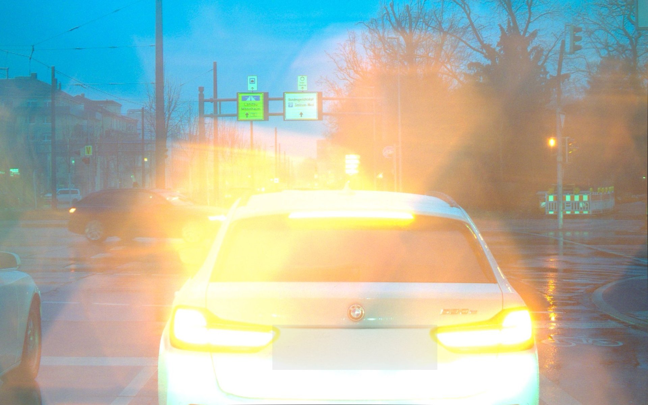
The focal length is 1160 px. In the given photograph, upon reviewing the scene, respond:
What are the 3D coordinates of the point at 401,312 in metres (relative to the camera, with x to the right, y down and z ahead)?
(0.34, 0.48, 4.90)

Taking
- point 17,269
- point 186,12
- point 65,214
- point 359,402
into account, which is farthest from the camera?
point 186,12

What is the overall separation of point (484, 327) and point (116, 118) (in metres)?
45.1

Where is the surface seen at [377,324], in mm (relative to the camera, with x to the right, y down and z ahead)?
(237, 533, 4911)

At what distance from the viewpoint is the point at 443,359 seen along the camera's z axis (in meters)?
4.93

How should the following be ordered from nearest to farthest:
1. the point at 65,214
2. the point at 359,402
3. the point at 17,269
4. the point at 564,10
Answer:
the point at 359,402 < the point at 17,269 < the point at 564,10 < the point at 65,214

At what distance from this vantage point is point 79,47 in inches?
1903

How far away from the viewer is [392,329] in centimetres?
490

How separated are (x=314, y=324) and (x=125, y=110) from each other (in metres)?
45.0

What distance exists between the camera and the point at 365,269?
4.92 m

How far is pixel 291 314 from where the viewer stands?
4.90m

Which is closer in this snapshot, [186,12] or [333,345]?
[333,345]

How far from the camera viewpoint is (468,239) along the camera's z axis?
498 cm

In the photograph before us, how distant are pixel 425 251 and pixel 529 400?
0.76 m

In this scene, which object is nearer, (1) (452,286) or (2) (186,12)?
(1) (452,286)

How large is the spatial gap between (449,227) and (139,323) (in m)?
1.43

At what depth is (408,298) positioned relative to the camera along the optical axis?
493 cm

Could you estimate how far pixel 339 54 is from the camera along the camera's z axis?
69.0 metres

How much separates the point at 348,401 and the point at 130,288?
1037 mm

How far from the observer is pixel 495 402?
4896 mm

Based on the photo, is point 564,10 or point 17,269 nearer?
point 17,269

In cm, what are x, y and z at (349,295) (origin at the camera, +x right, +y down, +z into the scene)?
(12, 41, 493)

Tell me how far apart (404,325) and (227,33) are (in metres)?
64.9
